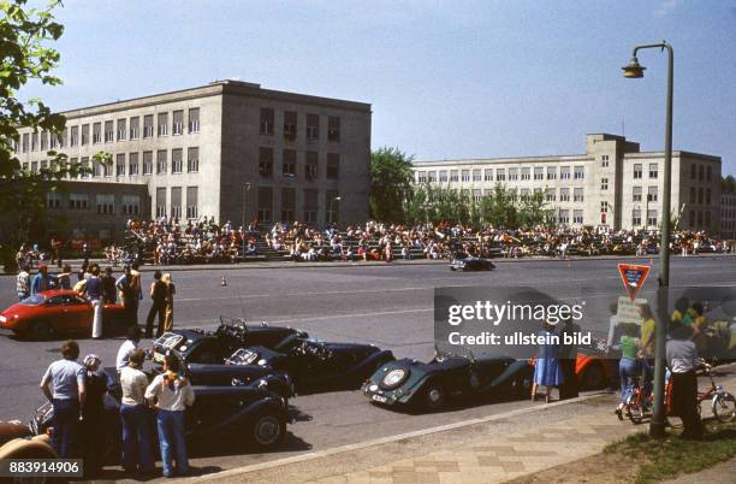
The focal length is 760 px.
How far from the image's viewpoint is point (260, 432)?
11.6 m

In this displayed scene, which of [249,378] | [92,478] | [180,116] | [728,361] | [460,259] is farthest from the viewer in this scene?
[180,116]

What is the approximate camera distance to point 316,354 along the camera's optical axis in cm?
1547

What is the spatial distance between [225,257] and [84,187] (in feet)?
47.3

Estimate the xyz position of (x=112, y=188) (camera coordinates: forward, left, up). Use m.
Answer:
(61.59, 20.60, 4.31)

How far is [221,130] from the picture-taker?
203 ft

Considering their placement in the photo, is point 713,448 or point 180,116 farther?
point 180,116

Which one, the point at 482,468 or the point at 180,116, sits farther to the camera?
the point at 180,116

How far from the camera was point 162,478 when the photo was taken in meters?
10.3

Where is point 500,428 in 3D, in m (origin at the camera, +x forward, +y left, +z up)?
(12.77, -2.22, -3.11)

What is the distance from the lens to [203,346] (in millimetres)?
15469

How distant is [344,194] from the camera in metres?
71.0

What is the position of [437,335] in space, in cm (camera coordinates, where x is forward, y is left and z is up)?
(2222, -201, -271)

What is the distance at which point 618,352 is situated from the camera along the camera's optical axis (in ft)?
52.7

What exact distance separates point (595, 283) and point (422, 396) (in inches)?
1276

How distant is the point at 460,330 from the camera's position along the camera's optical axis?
20.7m

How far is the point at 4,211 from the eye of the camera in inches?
313

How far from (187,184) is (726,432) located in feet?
186

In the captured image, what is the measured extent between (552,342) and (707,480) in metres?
4.80

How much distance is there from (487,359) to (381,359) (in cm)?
235

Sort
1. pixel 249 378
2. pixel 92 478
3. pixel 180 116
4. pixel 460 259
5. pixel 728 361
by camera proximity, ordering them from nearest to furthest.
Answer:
1. pixel 92 478
2. pixel 249 378
3. pixel 728 361
4. pixel 460 259
5. pixel 180 116

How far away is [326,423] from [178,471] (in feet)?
11.3

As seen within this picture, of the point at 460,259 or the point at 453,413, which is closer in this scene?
the point at 453,413
